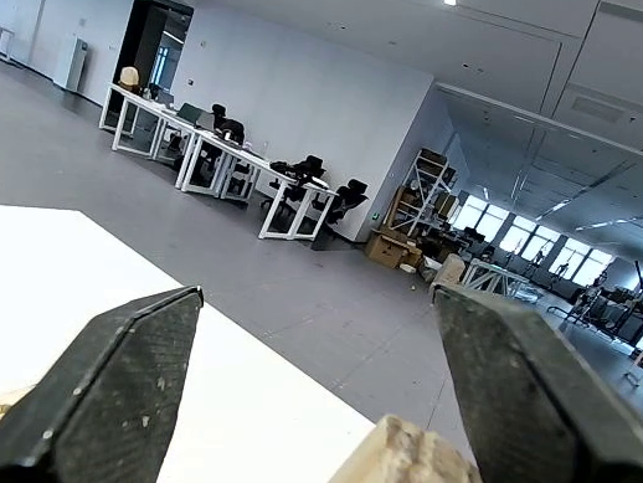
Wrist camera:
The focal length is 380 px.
Question: distance the surface at (6, 229) and the surface at (109, 282)
Measure in metres. Just the number.
Answer: 0.172

Question: Along the viewing direction, how far away is the surface at (178, 301)? Measure in metres. Just the number.
Answer: 0.088

Question: Which is nearest the camera out of the surface at (276, 452) and the surface at (109, 282)?
Answer: surface at (276, 452)

Question: From this vantage point, how far off is the surface at (152, 467)? Measure in metres. Just the number.
Answer: 0.071

Question: How far away from the viewer does the surface at (482, 302) sit? Measure in metres. Just the number.
Answer: 0.076

